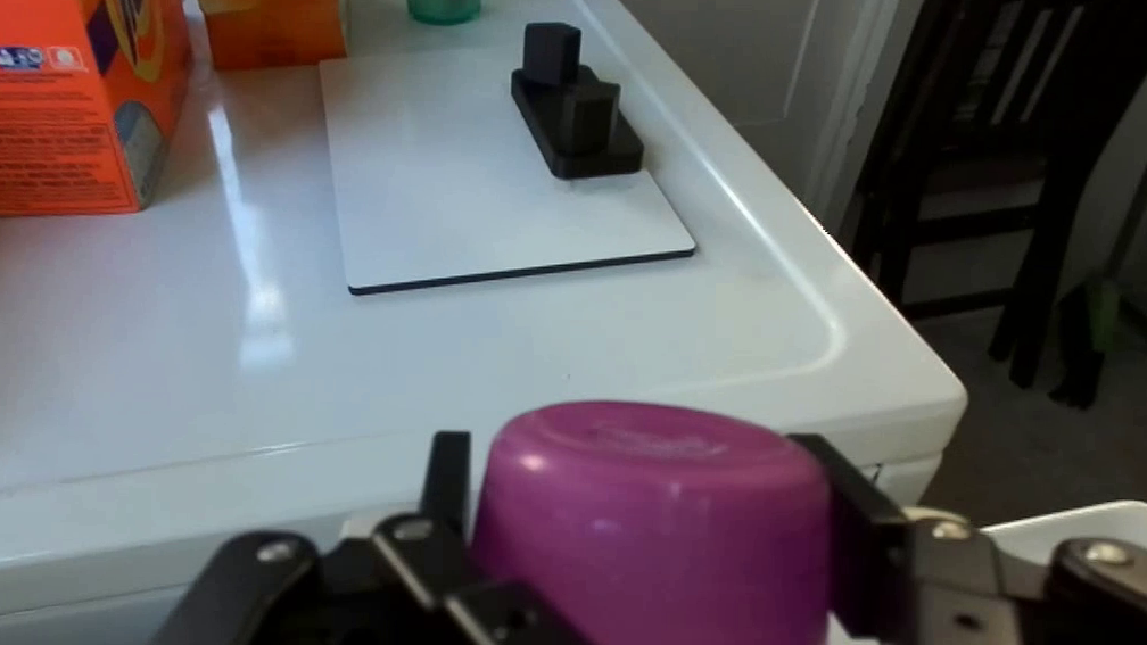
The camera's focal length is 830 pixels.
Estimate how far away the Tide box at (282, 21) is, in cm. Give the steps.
Real size ~ 10.5 cm
Opposite edges: (205, 21), (345, 21)
Apparent size = 345 - 205 = 140 px
Distance = focal length * real size / apparent size = 830 * 10.5 / 140 = 62.2 cm
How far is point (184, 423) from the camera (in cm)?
38.8
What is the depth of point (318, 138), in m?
0.583
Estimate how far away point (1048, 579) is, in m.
0.116
